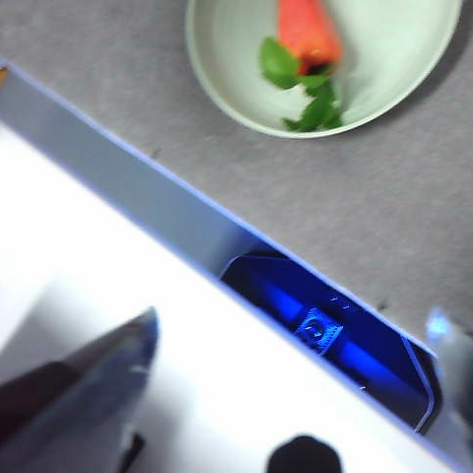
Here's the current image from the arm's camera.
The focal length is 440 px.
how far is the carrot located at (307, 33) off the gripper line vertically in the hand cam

Up 9.1 centimeters.

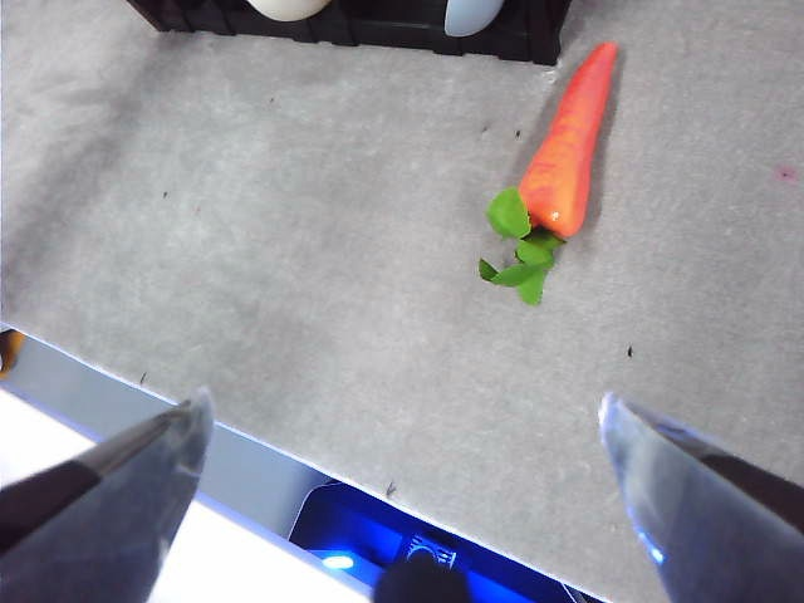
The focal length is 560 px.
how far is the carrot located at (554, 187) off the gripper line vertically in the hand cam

Up 1.4 centimeters.

